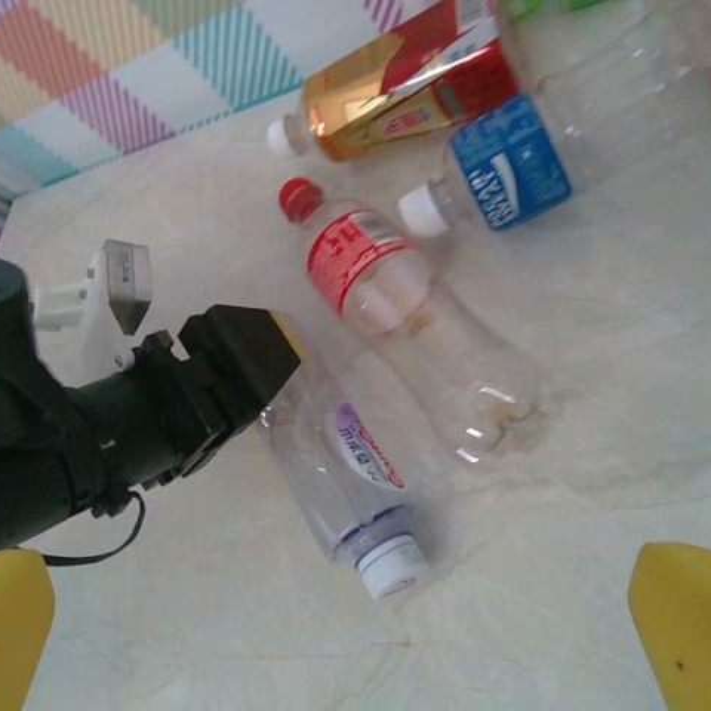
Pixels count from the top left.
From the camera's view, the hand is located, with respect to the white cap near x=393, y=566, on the left.
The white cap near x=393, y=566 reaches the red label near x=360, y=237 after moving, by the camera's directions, 1 centimetre left, 17 centimetres up and 5 centimetres forward.
